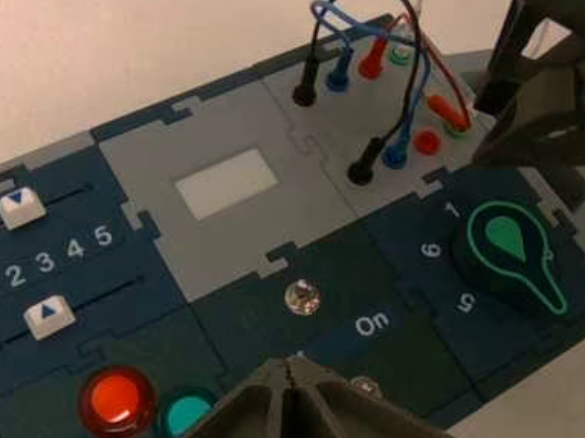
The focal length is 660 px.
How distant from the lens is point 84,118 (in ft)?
1.458

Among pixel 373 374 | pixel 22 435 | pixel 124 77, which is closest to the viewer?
pixel 22 435

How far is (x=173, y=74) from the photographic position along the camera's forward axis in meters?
0.476

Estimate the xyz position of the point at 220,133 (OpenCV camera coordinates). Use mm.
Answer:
(-39, -45, 355)

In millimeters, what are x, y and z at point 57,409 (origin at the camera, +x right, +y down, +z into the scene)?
(-101, 82, 273)

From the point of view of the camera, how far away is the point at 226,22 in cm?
50.6

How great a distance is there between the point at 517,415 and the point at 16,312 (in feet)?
0.963

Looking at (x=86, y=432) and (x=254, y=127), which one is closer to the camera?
(x=86, y=432)

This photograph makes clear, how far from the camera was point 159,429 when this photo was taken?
27.4cm

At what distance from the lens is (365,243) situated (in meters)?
0.340

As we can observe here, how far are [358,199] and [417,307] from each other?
2.54 inches

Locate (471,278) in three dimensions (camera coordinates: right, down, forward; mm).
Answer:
(88, 30, 336)

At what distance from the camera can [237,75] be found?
374mm

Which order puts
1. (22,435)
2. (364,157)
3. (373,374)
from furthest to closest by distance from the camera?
1. (364,157)
2. (373,374)
3. (22,435)

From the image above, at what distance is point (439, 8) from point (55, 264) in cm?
38.9

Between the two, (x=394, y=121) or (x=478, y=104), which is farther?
(x=394, y=121)

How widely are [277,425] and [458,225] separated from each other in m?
0.265

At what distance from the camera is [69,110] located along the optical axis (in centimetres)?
44.4

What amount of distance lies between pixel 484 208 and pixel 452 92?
0.090 m

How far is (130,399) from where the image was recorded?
274 mm

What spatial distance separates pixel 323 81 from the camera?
1.257 ft

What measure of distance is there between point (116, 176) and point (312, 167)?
0.334 ft

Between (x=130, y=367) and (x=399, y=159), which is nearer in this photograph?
(x=130, y=367)
